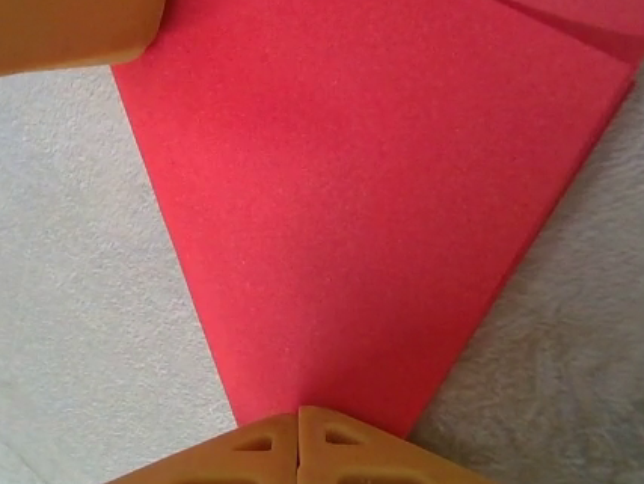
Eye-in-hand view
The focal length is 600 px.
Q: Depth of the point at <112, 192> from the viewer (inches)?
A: 4.1 in.
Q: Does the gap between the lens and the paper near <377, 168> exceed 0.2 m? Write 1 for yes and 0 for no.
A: 0
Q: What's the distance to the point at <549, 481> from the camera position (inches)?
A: 3.0 in.
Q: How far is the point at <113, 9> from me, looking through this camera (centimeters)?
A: 7.3 cm.
